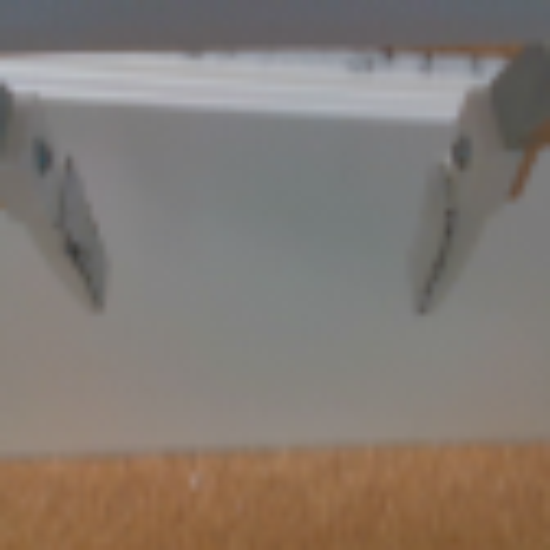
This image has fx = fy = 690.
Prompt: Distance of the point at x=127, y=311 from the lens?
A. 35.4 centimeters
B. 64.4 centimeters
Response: A

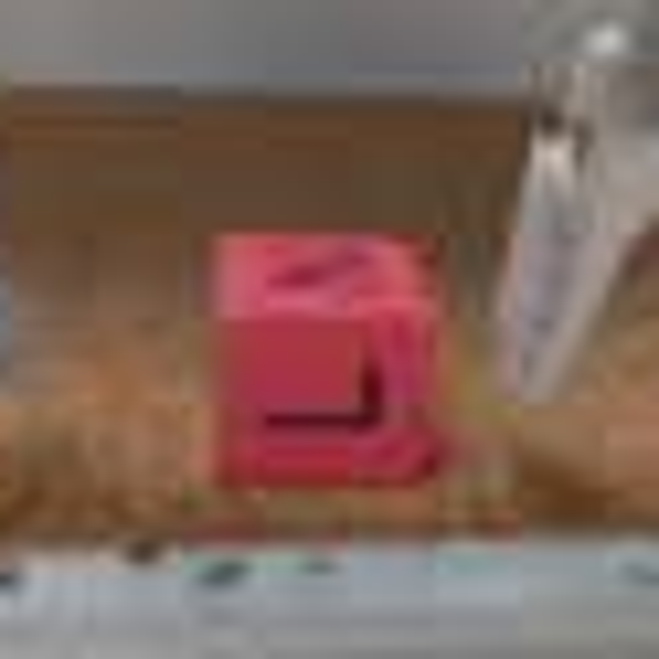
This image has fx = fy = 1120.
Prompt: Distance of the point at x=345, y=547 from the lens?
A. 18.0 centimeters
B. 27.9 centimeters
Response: A

